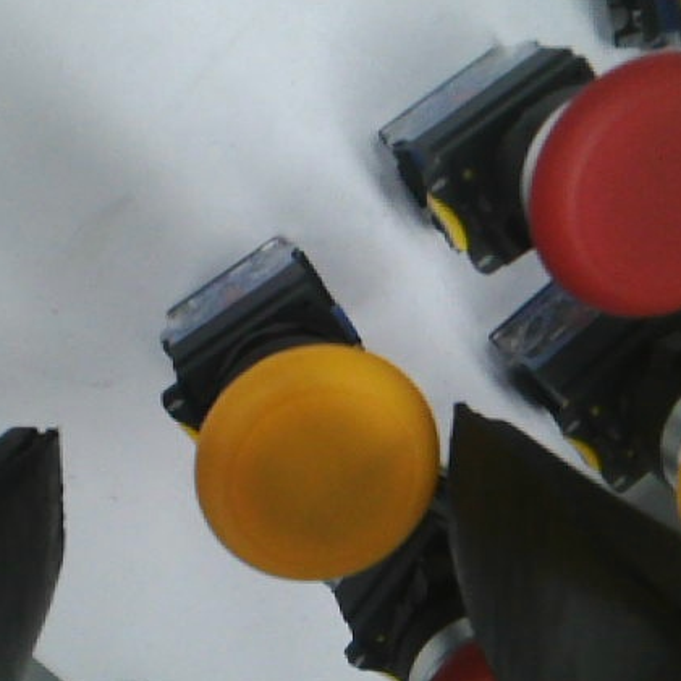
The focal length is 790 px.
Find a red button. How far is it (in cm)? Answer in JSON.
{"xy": [649, 203], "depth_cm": 11.6}
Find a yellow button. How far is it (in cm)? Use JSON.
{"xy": [319, 445], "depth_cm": 12.0}
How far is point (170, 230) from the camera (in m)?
0.184
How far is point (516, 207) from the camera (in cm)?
13.8
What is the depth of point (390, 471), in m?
0.123
